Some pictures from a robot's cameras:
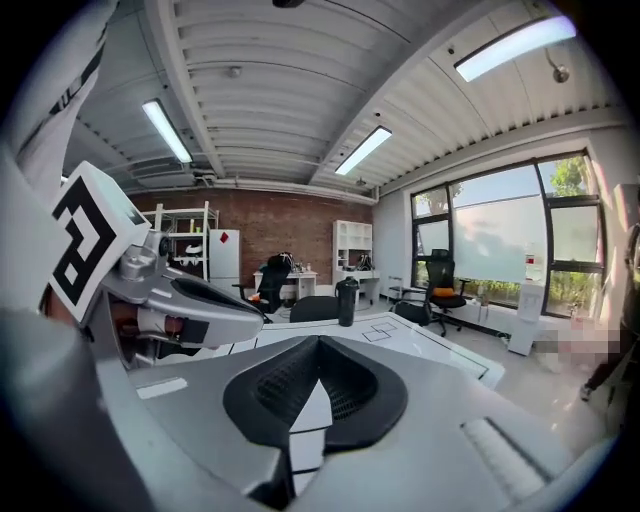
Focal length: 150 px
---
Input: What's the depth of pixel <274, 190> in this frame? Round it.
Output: 10 feet
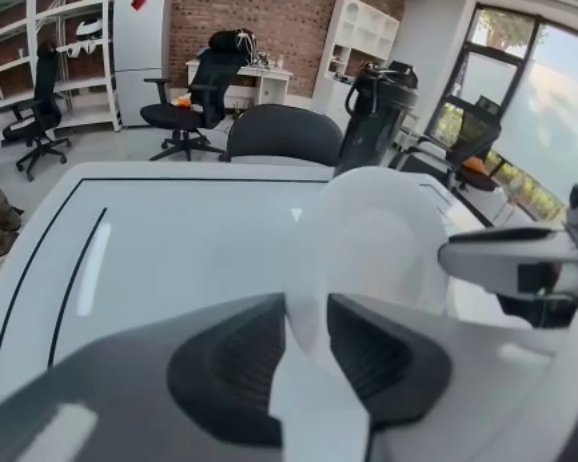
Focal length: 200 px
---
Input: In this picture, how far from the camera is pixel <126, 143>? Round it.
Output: 5 feet
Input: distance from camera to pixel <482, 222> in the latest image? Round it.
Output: 6 feet
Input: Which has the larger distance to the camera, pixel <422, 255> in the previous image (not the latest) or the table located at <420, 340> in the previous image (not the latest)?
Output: pixel <422, 255> in the previous image (not the latest)
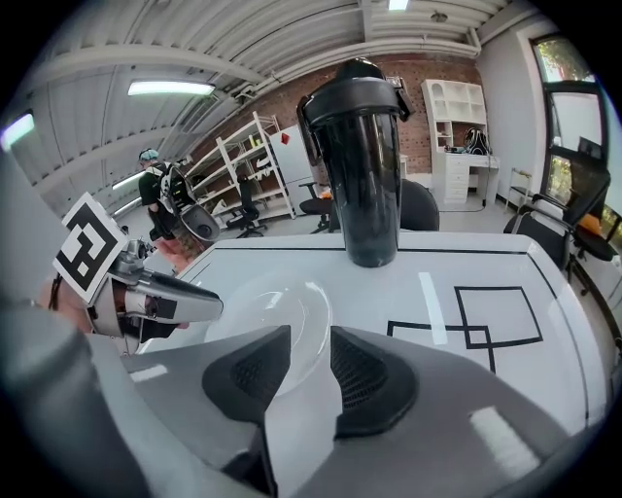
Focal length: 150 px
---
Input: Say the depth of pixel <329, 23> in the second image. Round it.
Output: 6 feet
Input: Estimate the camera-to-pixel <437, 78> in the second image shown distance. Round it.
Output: 6 feet
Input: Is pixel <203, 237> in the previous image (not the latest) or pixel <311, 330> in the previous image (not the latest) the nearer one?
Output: pixel <311, 330> in the previous image (not the latest)
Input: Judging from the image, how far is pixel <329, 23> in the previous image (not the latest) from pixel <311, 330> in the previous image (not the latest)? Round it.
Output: 11 feet
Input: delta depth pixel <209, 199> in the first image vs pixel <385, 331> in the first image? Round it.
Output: 7 feet
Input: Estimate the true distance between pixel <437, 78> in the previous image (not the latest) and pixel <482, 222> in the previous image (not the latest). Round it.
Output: 7 feet
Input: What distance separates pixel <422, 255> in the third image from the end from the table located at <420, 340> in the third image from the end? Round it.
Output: 11 feet
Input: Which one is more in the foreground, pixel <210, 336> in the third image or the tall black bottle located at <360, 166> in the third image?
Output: the tall black bottle located at <360, 166> in the third image
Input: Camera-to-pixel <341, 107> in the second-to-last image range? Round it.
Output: 8 feet
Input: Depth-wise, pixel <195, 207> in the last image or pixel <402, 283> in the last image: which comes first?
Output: pixel <402, 283> in the last image
